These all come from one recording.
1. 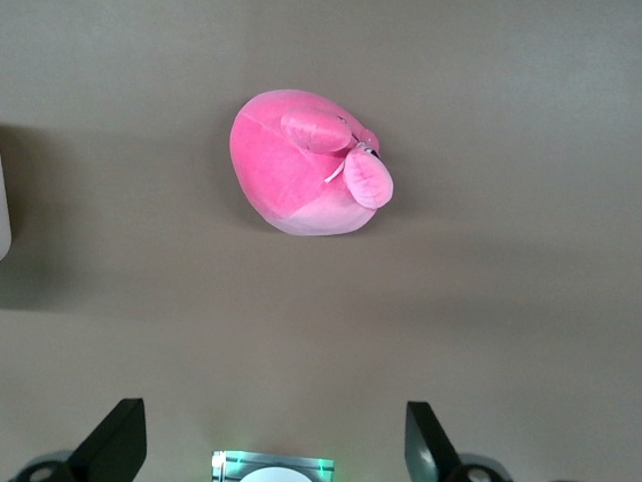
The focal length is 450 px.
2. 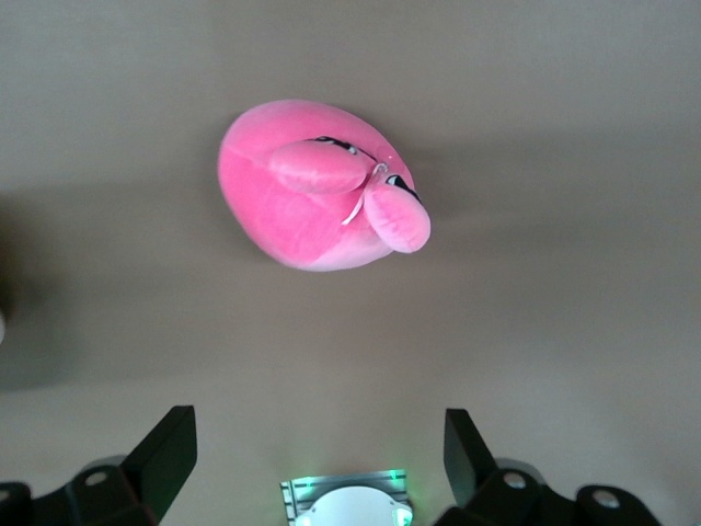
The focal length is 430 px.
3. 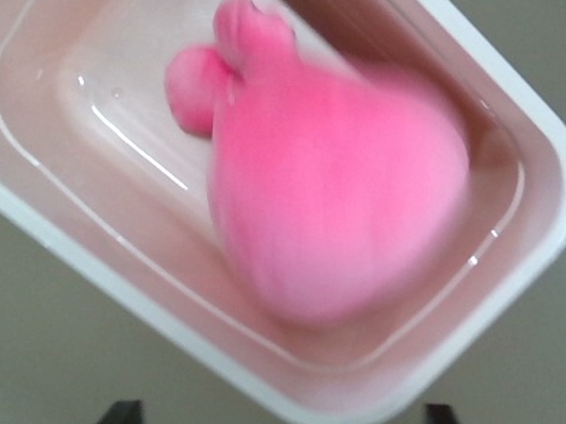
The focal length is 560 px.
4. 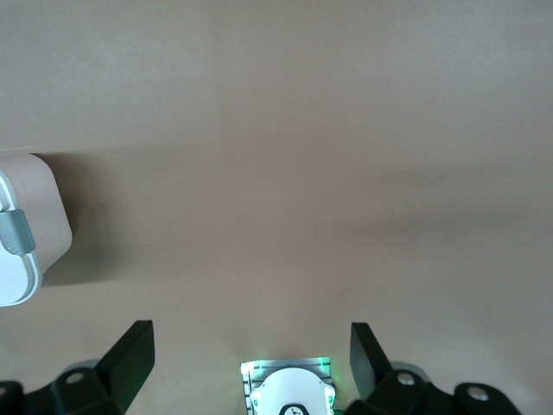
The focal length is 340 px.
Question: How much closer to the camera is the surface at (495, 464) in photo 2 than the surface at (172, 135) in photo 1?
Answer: 44.7 centimetres.

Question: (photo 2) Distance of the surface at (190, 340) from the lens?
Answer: 53.8 centimetres.

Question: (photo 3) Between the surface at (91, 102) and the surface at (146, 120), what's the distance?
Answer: 4.2 centimetres.

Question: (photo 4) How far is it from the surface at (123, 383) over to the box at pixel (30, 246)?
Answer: 47.8 centimetres.

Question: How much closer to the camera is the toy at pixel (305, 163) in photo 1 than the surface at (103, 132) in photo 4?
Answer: 15.5 centimetres.

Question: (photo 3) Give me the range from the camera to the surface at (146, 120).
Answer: 43.7 centimetres.

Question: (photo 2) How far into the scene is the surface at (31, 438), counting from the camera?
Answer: 58.9 centimetres.

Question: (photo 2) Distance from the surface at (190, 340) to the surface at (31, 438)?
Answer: 29.0 centimetres.

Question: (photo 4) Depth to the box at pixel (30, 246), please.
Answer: 48.6 centimetres.

